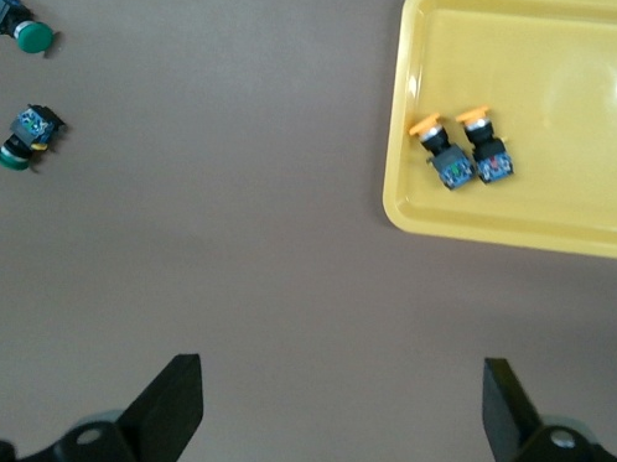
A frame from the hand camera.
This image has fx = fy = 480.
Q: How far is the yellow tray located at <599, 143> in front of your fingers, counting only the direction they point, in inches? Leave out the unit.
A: 14.2
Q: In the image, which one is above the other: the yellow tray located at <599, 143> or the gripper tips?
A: the yellow tray located at <599, 143>
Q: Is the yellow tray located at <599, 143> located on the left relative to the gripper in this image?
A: no
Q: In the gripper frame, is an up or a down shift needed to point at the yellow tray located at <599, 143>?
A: up
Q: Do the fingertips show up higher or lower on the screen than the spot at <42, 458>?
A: higher
